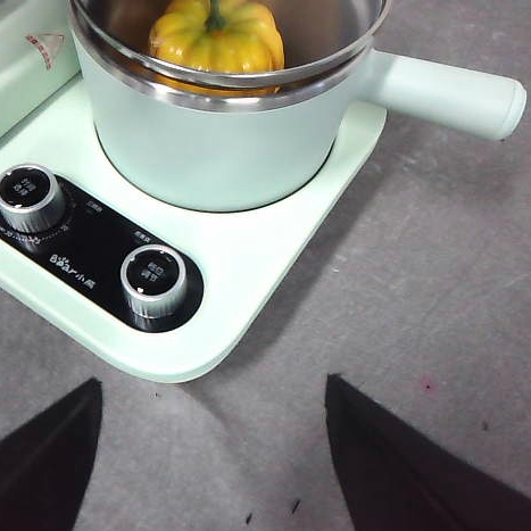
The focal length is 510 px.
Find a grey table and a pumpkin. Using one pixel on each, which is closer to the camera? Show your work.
Grey table: pixel (453, 296), depth: about 34.0 cm
Pumpkin: pixel (218, 38), depth: about 29.1 cm
Comparison: 29.1 < 34.0
Closer: pumpkin
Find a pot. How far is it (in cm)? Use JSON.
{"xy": [214, 147], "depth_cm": 24.8}
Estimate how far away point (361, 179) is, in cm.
38.2
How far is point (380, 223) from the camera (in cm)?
36.4
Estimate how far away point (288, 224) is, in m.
0.29
